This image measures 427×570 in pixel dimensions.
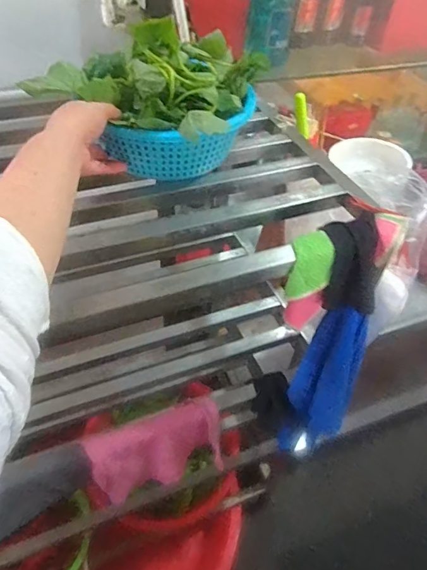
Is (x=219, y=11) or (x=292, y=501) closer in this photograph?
(x=219, y=11)

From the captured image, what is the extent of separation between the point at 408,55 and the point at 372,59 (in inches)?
5.90

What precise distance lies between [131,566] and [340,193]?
1.211 m

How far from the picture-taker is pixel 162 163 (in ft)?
1.786

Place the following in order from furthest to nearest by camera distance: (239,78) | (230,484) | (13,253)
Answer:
(230,484) > (239,78) > (13,253)

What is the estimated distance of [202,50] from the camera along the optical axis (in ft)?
1.873

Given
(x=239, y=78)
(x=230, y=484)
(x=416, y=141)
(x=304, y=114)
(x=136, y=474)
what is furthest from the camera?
(x=416, y=141)

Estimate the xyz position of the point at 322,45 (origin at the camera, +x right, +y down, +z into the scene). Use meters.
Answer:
(0.347, -0.763, 1.344)

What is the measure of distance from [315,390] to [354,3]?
3.875 feet

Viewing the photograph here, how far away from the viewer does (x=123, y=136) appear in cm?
50.6

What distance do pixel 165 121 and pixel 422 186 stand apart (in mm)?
716

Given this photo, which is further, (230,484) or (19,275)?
(230,484)

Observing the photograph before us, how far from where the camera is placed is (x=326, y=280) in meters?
0.515

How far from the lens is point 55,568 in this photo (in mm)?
944

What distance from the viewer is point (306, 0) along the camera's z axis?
1248 mm

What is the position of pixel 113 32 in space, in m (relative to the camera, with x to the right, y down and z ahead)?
(-0.171, -0.431, 0.722)

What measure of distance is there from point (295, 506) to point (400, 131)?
1.436 metres

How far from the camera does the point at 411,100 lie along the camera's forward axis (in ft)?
5.348

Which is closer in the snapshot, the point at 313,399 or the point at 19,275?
the point at 19,275

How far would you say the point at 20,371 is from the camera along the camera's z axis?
0.284 m

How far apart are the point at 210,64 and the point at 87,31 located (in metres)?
0.296

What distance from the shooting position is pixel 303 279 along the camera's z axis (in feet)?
1.646

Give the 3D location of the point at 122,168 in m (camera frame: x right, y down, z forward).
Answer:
(-0.116, -0.148, 0.538)
